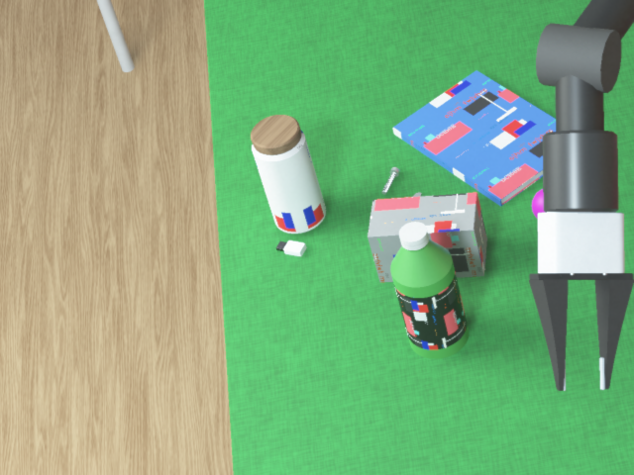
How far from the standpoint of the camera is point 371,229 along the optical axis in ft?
7.227

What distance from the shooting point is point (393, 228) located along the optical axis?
2.196 m

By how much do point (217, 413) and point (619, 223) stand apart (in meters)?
1.746

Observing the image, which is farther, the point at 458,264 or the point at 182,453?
the point at 182,453

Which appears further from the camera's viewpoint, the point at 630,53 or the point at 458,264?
the point at 630,53

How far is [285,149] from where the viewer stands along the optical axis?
2243mm

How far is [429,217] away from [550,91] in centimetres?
32.3

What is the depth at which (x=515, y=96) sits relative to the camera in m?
2.416

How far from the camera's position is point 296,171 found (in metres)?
2.266

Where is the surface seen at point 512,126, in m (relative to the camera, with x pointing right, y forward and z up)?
(0.239, 2.377, 0.136)

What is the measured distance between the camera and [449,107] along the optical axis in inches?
95.59

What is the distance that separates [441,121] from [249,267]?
1.026ft

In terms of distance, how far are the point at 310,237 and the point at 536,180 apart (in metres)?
0.278

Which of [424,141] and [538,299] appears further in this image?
[424,141]

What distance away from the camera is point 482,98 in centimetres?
242.6

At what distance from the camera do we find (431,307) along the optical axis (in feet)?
6.846

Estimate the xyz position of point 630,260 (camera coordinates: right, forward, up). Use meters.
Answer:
(0.353, 2.187, -0.026)
